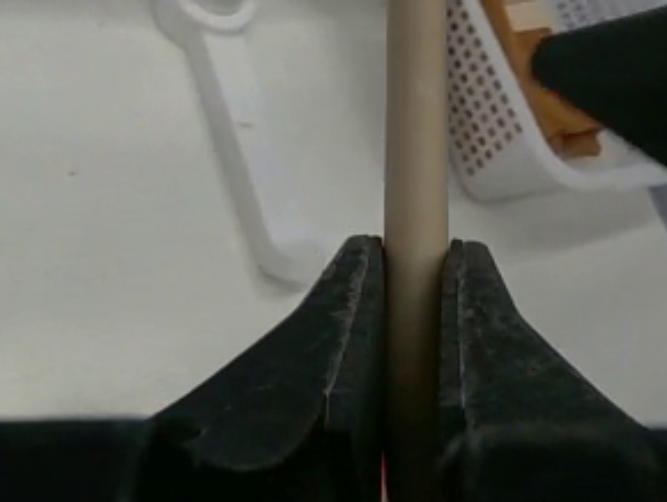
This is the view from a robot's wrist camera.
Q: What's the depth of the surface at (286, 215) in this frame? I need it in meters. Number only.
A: 0.517
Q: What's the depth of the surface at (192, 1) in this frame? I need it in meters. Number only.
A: 0.532
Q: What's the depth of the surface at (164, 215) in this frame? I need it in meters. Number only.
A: 0.497
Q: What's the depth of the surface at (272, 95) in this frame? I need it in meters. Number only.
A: 0.570
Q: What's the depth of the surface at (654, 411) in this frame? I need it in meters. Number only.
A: 0.655
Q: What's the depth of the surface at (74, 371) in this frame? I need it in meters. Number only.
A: 0.440
